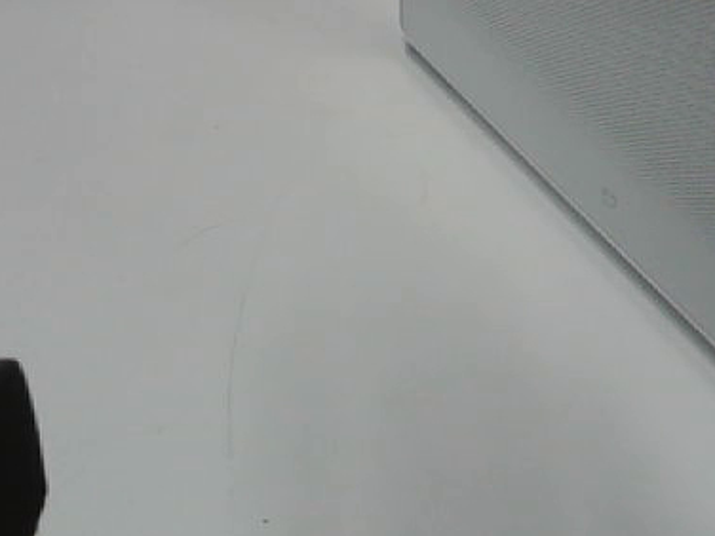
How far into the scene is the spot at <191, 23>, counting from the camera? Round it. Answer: approximately 22 in
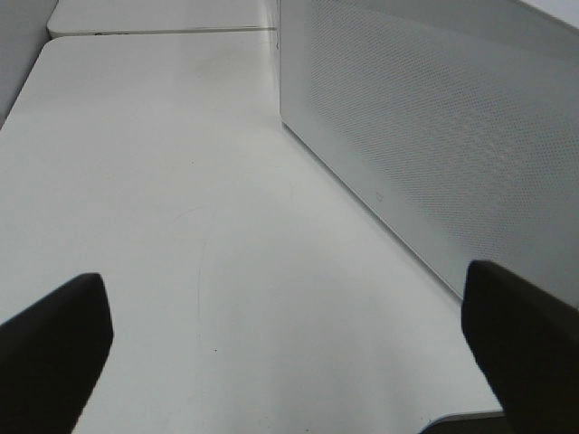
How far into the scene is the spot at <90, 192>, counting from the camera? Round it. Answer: approximately 19 in
